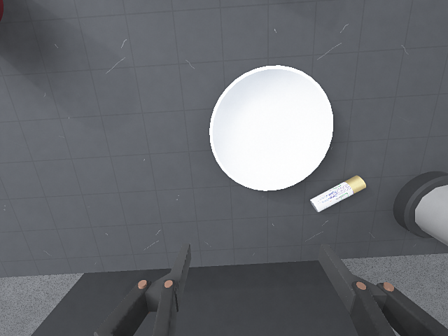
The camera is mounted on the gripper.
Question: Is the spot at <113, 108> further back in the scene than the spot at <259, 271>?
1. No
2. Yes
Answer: 1

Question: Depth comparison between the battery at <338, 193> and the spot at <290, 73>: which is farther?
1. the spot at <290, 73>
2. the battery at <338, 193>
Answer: 2

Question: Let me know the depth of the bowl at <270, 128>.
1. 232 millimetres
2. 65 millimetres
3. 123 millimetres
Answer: 1

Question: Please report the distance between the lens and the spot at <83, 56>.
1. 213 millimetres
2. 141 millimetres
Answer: 1

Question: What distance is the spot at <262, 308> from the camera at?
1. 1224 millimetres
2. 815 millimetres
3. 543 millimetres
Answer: 3

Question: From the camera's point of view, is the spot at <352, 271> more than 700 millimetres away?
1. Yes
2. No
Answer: 1

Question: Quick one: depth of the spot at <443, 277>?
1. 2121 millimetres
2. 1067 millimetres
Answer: 2

